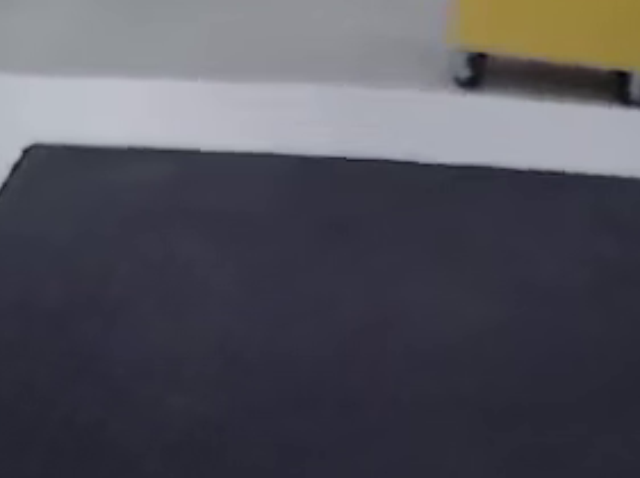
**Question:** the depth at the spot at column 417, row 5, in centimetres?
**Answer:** ~533.4 cm.

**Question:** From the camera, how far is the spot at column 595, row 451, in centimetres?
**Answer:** ~54.4 cm.

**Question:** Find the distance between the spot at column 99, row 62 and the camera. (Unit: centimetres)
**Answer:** ~423.9 cm.

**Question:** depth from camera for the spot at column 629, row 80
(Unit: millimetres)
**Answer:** ~4257 mm.

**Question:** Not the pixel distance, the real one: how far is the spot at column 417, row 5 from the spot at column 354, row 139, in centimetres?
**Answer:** ~447.9 cm.

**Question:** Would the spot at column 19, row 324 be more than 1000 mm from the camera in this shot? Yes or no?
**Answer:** No.

